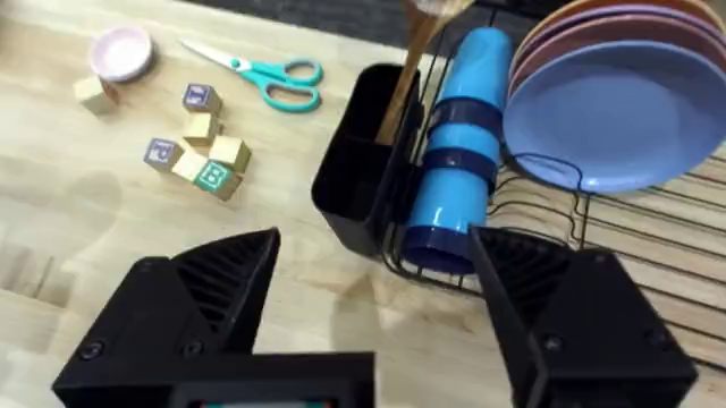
I want to know how far the spot at column 693, row 175 is from the camera. In millimeters, please.
~458 mm

Tell me the distance from the camera to the blue cup at pixel column 461, row 147. In millimeters, please.
~377 mm

Is the spot at column 599, row 201 at less than 200 mm from the camera?
no

What distance separates the spot at column 507, row 186 from the camera in millimeters?
~459 mm

Estimate the distance from the camera to the spot at column 129, row 20. In millimeters, please.
~561 mm

